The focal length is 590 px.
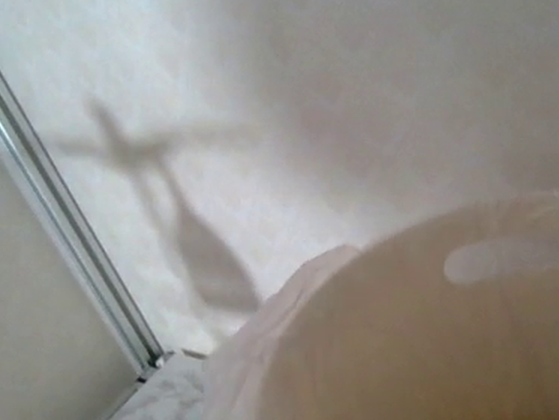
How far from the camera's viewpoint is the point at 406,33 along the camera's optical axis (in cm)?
38.3

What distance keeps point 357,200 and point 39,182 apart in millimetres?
465

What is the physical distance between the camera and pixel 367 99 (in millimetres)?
431

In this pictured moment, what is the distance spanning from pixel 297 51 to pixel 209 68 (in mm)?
97

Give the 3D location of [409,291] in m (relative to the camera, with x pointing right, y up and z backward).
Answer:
(0.084, -0.053, -0.373)

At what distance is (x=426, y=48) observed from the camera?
0.38m

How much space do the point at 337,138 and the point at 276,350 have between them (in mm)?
219

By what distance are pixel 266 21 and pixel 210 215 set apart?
24.4 centimetres

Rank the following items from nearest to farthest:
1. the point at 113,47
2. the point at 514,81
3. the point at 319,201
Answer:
the point at 514,81, the point at 319,201, the point at 113,47

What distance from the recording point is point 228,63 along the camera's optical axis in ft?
1.62

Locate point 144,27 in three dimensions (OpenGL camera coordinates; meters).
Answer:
(-0.114, 0.155, -0.529)

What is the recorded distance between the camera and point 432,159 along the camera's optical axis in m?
0.43

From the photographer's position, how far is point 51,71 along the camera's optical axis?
2.153ft

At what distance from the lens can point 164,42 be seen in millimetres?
524

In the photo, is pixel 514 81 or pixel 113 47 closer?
pixel 514 81

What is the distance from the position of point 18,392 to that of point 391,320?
61.0cm

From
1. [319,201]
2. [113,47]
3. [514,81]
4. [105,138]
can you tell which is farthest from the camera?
[105,138]

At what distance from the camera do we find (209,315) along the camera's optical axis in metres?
0.76

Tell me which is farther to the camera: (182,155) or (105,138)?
(105,138)

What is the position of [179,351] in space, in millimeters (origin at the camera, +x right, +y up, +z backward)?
(-145, -208, -873)

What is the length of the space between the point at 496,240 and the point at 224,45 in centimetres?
26.3

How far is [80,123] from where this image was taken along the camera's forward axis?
0.68 metres

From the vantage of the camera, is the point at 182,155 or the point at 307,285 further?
the point at 182,155
